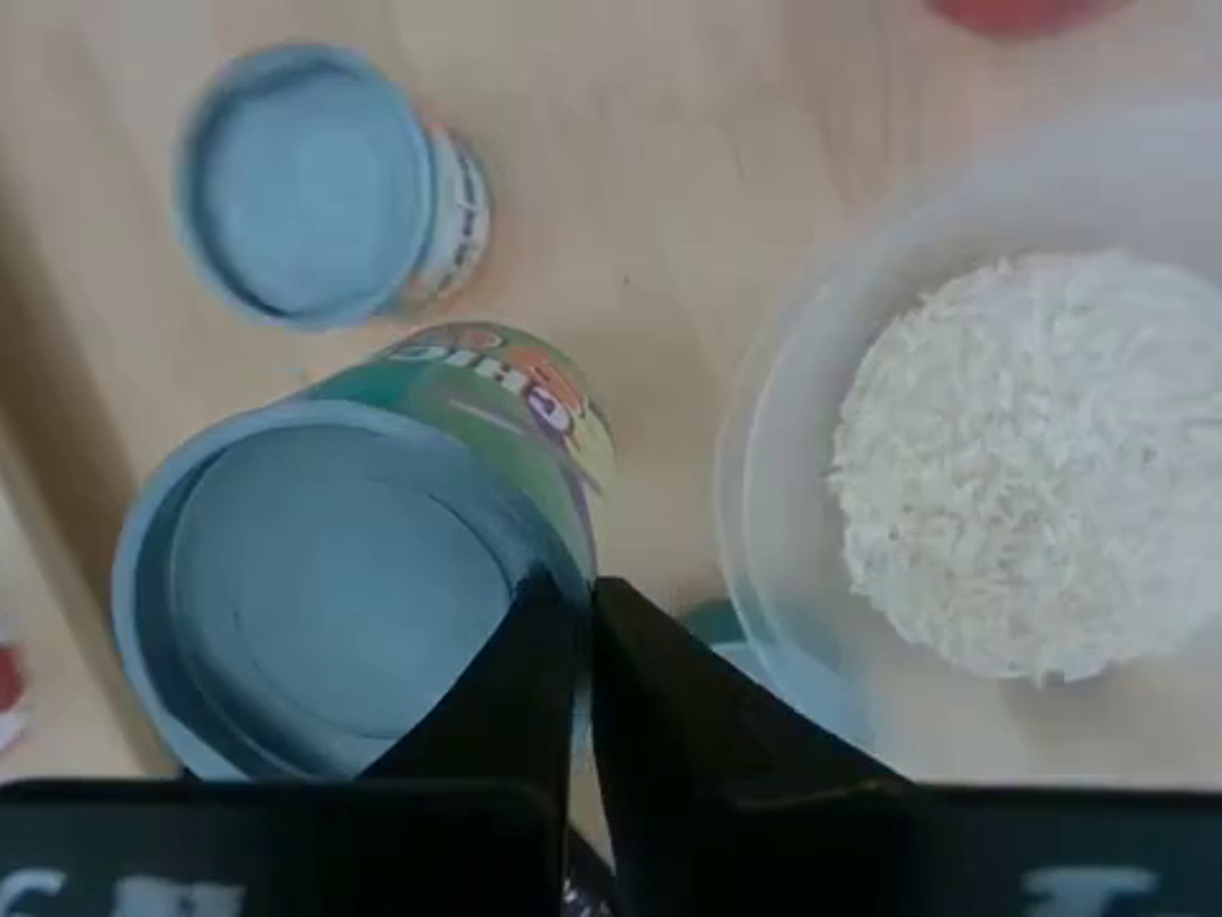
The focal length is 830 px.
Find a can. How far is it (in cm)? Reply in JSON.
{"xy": [332, 189], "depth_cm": 19.6}
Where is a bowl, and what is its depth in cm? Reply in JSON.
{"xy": [1164, 182], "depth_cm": 19.7}
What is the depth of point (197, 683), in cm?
11.7
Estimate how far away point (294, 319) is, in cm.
19.7
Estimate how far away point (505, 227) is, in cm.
23.8
